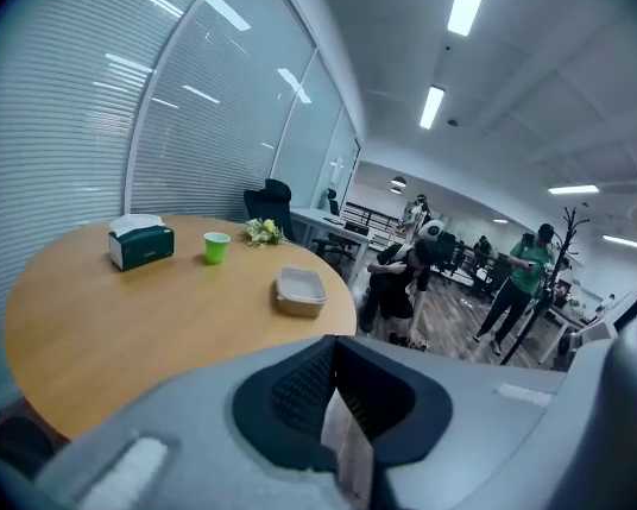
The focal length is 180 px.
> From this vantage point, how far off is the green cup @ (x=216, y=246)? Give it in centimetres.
About 47.0 cm.
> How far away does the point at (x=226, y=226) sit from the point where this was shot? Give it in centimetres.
About 83.8 cm.
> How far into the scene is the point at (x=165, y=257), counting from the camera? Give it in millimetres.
About 431 mm.
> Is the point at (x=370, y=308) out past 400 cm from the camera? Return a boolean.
False
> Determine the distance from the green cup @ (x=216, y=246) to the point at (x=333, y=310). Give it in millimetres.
About 364 mm.
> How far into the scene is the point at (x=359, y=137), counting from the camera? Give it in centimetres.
About 333.1 cm.
